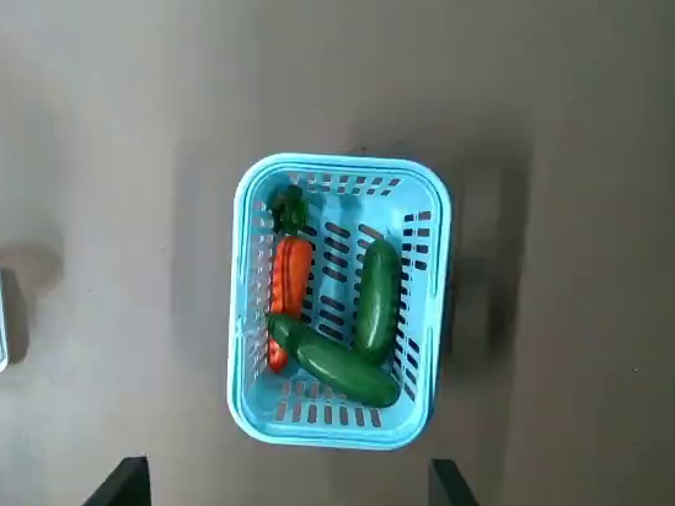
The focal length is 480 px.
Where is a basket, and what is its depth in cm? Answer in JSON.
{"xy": [364, 199], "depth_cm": 57.2}
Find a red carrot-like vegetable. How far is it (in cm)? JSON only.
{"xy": [294, 251], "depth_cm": 54.9}
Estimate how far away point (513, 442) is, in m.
0.619
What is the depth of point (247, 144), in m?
0.575
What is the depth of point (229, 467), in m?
0.628
